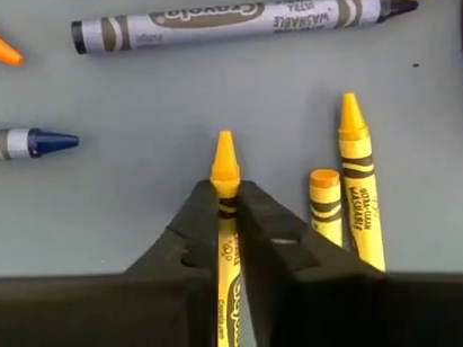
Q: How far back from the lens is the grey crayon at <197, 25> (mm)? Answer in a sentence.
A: The distance from the camera to the grey crayon at <197, 25> is 91 millimetres.
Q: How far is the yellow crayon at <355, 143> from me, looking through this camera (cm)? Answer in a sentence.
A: Along the camera's viewing axis, the yellow crayon at <355, 143> is 10.4 centimetres out.
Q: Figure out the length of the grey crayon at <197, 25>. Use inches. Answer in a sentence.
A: The longest measurement of the grey crayon at <197, 25> is around 3.5 inches.
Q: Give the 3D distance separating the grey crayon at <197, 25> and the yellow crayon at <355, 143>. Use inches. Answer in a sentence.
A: Between the grey crayon at <197, 25> and the yellow crayon at <355, 143>, the distance is 2.2 inches.
